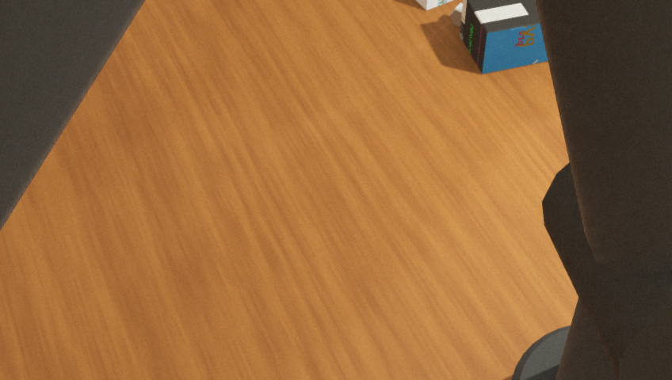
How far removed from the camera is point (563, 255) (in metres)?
0.404

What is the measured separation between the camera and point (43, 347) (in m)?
0.543

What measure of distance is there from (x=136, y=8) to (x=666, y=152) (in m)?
0.193

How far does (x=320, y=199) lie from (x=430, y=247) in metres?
0.078

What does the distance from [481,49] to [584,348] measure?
0.312 meters

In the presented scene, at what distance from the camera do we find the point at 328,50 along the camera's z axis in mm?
716

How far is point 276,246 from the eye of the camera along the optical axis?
59.0cm

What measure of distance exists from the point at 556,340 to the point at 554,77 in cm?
22.7

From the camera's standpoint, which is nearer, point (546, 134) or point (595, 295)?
point (595, 295)

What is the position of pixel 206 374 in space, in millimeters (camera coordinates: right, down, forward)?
(-71, 101, 529)

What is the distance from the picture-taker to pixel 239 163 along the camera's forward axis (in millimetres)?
638

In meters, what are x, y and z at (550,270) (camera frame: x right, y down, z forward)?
(0.127, 0.048, 0.574)

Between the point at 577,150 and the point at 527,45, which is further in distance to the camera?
the point at 527,45

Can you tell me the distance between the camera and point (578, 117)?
1.000ft

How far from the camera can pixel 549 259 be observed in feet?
1.903

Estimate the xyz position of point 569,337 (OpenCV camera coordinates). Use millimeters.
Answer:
(106, 67, 441)

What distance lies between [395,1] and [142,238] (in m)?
0.289

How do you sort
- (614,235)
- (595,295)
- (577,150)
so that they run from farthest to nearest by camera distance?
(595,295) → (614,235) → (577,150)

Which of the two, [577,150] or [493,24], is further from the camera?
[493,24]

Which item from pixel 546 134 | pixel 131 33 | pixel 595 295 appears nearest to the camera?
pixel 595 295

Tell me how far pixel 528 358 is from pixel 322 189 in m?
0.188

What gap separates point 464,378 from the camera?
52.5 cm

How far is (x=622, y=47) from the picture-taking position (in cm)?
26.6
